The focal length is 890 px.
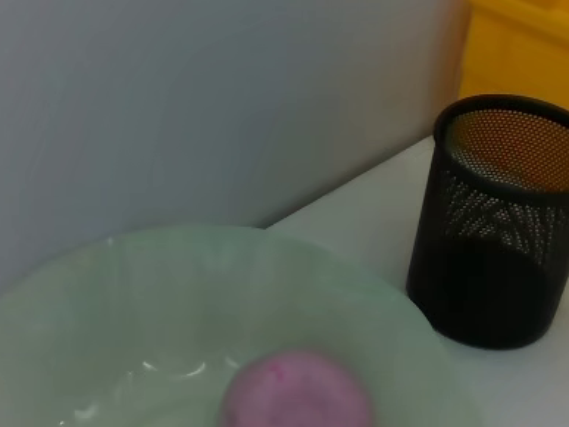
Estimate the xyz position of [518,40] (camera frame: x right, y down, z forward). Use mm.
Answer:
(138, -102, 526)

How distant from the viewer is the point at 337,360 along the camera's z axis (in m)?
0.417

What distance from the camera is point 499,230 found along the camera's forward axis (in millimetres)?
420

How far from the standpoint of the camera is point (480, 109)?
0.463 metres

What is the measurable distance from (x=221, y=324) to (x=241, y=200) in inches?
3.57

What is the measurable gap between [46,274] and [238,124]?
127 mm

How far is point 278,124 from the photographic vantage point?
0.492 m

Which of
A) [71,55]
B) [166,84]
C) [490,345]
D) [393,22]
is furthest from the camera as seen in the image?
[393,22]

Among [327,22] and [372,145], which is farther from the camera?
[372,145]

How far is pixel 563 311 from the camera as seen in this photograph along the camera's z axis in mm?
494

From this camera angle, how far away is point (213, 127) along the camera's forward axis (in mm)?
454

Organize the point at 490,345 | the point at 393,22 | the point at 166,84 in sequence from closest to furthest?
the point at 166,84, the point at 490,345, the point at 393,22

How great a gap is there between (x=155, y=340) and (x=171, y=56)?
0.445 feet

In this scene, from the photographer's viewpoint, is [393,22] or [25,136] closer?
[25,136]

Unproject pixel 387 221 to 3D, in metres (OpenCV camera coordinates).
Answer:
(0.062, 0.005, 0.540)

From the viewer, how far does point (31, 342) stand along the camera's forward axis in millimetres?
396

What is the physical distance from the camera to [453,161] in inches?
16.35

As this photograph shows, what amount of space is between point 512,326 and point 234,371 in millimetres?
142

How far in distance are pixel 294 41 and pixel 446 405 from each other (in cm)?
19.9

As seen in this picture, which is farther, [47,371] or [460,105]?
[460,105]

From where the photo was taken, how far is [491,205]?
0.412m

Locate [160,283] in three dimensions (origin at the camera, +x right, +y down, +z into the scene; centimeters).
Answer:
(-5.9, 3.3, 42.8)

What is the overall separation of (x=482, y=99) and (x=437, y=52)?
12.4 centimetres
